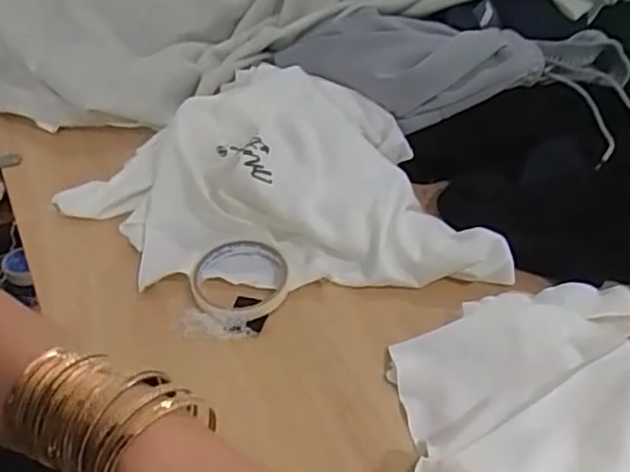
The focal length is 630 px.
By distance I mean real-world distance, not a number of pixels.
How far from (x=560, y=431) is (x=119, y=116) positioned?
57.0 centimetres

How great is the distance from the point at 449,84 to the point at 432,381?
31.2 centimetres

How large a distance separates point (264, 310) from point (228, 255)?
78 mm

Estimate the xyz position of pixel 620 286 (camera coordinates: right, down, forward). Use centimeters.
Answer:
(27.3, 4.6, 55.4)

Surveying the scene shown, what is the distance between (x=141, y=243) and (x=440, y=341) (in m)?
0.302

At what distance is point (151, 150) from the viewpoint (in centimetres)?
64.5

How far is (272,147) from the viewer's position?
600mm

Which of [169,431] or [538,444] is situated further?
[538,444]

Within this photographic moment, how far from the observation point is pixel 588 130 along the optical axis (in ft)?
2.084

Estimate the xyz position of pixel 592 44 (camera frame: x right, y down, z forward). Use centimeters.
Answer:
(29.9, -20.7, 67.6)

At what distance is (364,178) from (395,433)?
0.823ft

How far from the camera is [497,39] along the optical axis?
654mm

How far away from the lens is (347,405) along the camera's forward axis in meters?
0.485

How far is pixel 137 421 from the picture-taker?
24.3cm

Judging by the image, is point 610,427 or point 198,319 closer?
point 610,427

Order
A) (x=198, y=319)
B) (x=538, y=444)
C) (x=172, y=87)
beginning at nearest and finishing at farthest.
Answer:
(x=538, y=444)
(x=198, y=319)
(x=172, y=87)

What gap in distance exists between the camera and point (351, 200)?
582 millimetres

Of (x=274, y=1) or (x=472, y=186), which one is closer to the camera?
(x=472, y=186)

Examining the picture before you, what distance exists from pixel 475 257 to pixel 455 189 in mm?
119

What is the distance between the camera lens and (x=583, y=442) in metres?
0.385

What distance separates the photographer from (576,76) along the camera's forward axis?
0.692 meters

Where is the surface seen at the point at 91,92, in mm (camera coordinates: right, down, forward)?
(-256, -164, 737)

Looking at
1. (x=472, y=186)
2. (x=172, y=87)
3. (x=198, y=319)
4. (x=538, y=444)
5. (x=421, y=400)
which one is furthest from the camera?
(x=172, y=87)
